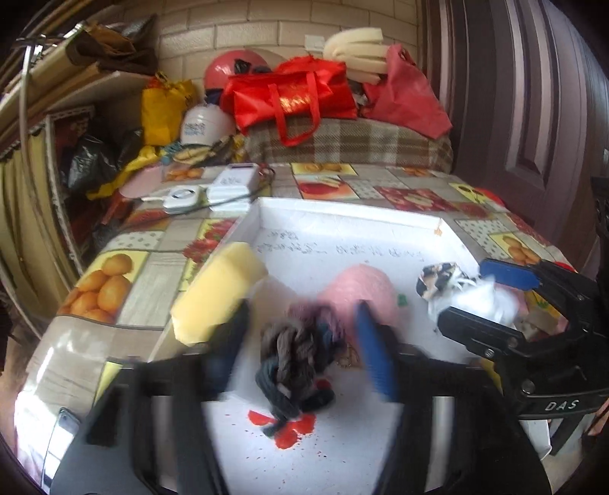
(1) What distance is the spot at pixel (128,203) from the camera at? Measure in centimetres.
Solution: 66 centimetres
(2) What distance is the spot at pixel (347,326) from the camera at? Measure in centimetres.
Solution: 14 centimetres
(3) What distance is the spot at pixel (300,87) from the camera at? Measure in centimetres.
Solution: 57 centimetres
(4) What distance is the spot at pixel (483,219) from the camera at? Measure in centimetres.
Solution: 38 centimetres
